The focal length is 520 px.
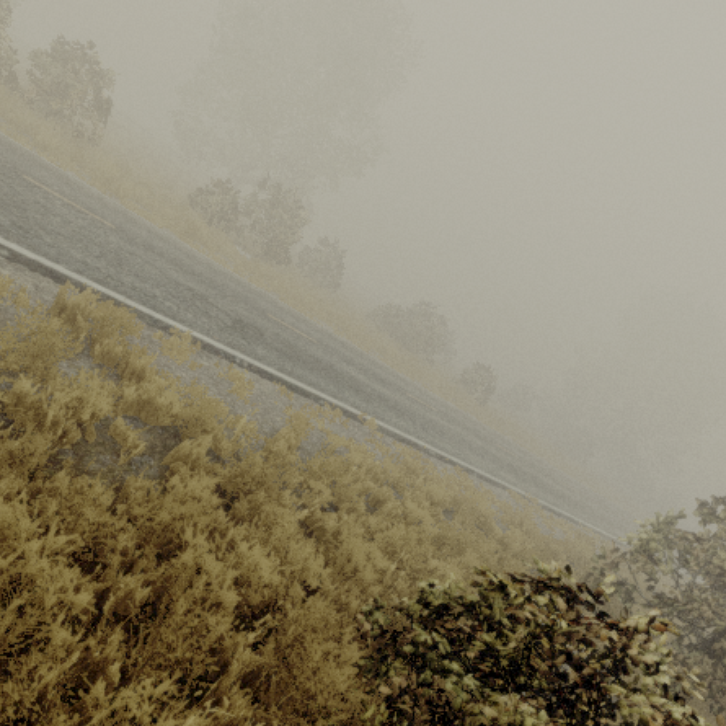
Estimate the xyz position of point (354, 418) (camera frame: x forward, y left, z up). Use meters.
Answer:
(10.84, 0.21, -1.17)

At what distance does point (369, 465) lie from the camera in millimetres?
8452

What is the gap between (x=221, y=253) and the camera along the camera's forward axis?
18.6 m

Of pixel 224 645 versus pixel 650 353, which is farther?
pixel 650 353

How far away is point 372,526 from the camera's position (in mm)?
6324

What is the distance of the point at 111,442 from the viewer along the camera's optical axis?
4.67 meters

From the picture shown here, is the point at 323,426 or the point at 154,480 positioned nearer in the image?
the point at 154,480

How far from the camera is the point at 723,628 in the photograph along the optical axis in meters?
8.44

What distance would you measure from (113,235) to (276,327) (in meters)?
4.15

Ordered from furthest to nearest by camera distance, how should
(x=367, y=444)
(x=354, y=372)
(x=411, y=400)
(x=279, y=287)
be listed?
1. (x=279, y=287)
2. (x=411, y=400)
3. (x=354, y=372)
4. (x=367, y=444)

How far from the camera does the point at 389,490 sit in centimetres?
762

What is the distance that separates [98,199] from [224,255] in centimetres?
794

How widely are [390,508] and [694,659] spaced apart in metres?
5.71

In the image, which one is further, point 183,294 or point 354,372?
point 354,372

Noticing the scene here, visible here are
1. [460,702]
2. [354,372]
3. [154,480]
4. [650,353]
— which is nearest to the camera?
[460,702]

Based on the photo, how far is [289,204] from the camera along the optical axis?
80.2ft

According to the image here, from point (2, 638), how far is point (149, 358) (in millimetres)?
3474

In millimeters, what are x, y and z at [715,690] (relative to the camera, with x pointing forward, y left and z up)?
(8123, -5240, -4935)

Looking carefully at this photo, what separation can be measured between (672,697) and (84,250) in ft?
28.7

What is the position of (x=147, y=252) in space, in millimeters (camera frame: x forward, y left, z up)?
(10402, 4423, 2252)
